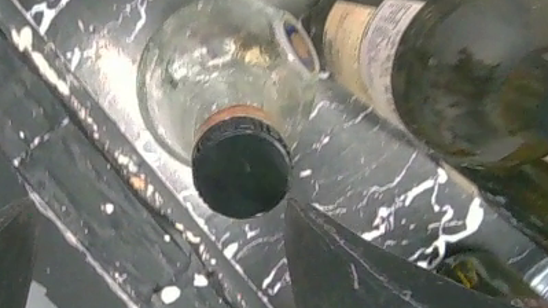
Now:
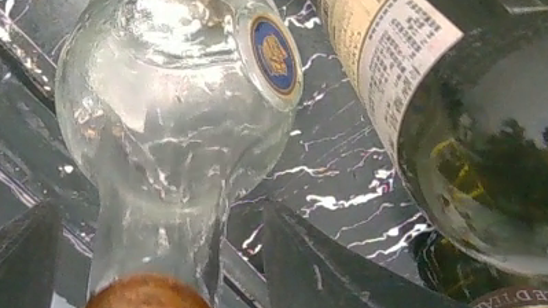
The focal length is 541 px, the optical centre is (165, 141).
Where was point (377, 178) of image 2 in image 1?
[379, 216]
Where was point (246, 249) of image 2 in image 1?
[266, 289]
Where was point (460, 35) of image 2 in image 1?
[423, 5]
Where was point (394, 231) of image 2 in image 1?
hidden
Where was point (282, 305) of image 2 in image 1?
on the gripper
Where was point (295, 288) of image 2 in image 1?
on the gripper
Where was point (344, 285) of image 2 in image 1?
on the gripper
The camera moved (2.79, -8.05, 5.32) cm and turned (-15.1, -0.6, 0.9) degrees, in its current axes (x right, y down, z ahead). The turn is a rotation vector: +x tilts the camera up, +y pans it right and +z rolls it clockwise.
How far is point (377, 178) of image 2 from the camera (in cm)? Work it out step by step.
Same point in image 1: (379, 216)
Lens distortion: small
Without the rotation = (379, 216) rotated by (15.1, 0.6, -0.9) degrees = (385, 69)
Shift in y = 69 - 178 = -109 px
Pixels from centre = 69 - 141 = -72 px
Depth = (focal length * move down - pixels from centre * move ahead) / shift = (541 * (-8.05) - (-72) * 5.32) / (-109) = (-4355.05 - (-383.04)) / (-109) = -3972.01 / (-109) = 36.4 cm
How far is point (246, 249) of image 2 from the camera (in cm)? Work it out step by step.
Same point in image 1: (266, 289)
Lens distortion: small
Without the rotation = (266, 289) rotated by (15.1, 0.6, -0.9) degrees = (269, 141)
Shift in y = 141 - 249 = -108 px
Pixels from centre = 141 - 141 = 0 px
Depth = (focal length * move down - pixels from centre * move ahead) / shift = (541 * (-8.05) - 0 * 5.32) / (-108) = (-4355.05 - 0) / (-108) = -4355.05 / (-108) = 40.3 cm
